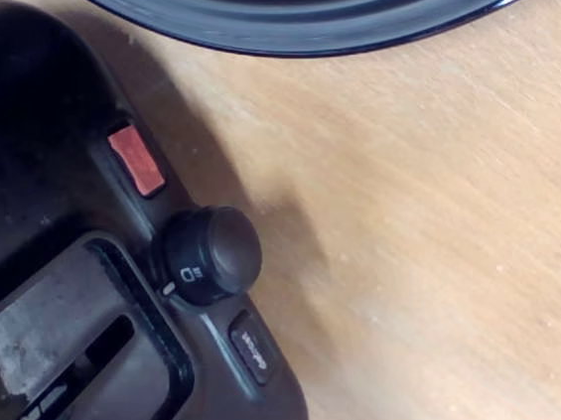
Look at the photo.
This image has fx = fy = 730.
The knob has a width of thirty-five millimetres.
